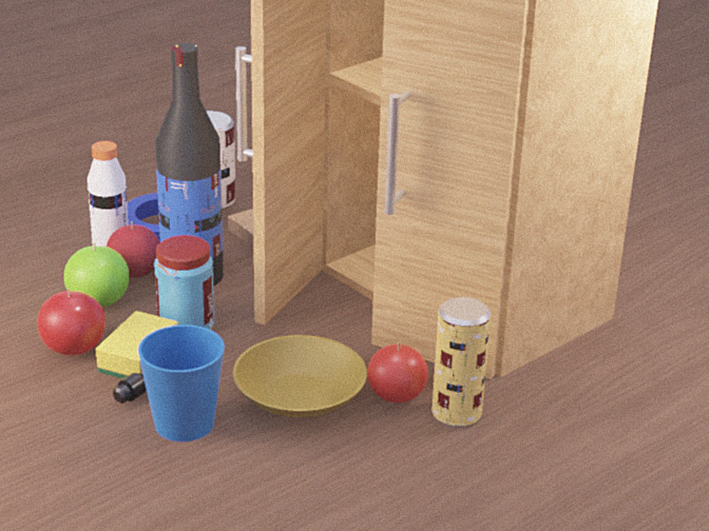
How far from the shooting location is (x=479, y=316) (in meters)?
1.415

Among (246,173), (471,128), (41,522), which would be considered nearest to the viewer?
(41,522)

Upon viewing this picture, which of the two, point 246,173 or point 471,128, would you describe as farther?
point 246,173

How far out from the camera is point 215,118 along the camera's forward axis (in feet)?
6.079

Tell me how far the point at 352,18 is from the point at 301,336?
1.221ft

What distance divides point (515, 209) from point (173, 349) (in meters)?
0.387

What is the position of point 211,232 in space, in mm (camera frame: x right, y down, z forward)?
(-172, -40, 1674)

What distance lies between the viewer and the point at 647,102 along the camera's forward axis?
7.371 feet

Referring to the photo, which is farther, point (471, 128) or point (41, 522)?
point (471, 128)

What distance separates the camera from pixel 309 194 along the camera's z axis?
1.660 m

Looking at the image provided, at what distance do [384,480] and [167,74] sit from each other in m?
1.104

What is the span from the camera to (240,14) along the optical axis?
255.8 centimetres

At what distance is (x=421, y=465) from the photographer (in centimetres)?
141.8

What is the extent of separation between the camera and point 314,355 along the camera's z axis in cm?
155.6

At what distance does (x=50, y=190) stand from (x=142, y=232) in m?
0.284

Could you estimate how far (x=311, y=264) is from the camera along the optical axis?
171.7 centimetres

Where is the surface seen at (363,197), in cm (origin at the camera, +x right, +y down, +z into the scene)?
(1.1, -8.5, 174.1)

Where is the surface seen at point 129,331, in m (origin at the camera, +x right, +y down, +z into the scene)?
(-0.253, 0.074, 1.560)

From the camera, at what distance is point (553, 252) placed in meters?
1.530

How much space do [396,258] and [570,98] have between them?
0.852 ft

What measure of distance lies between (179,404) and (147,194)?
1.899ft

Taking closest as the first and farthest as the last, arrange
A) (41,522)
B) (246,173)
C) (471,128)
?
(41,522) → (471,128) → (246,173)
